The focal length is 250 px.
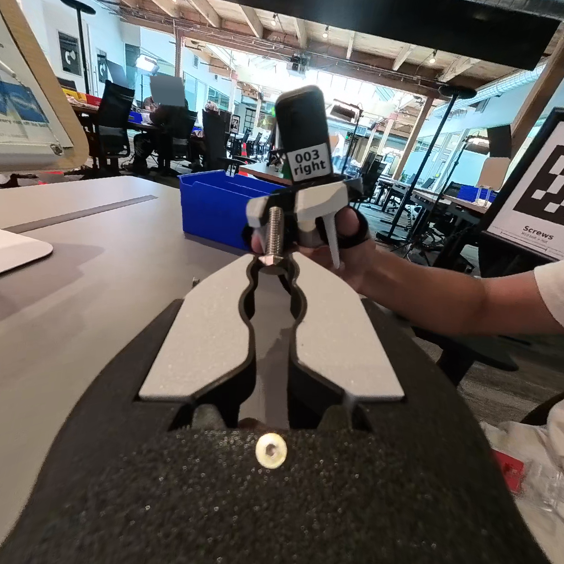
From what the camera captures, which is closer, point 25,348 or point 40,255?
point 25,348

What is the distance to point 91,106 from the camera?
220.9 centimetres

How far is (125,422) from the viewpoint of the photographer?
5.7cm

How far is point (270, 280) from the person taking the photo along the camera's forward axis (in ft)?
1.33

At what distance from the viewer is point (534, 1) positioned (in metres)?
2.43

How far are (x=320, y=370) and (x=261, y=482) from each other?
30mm

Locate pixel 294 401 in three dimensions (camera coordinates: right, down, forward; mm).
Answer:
(11, 104, 225)

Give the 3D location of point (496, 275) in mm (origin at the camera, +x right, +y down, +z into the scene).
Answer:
(1487, -54, 1794)

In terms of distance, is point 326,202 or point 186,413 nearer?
point 186,413

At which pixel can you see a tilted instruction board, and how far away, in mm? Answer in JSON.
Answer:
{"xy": [13, 104], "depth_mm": 244}

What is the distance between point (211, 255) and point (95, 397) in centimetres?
38.4

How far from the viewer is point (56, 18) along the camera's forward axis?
4.16 m

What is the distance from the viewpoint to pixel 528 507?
0.910 feet

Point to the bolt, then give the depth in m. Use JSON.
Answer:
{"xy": [274, 236], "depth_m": 0.128}

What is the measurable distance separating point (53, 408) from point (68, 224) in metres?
0.35

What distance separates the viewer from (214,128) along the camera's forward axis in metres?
2.12

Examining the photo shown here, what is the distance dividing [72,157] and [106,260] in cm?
13.0

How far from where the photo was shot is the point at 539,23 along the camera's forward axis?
2.78m

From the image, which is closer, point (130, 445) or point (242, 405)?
point (130, 445)
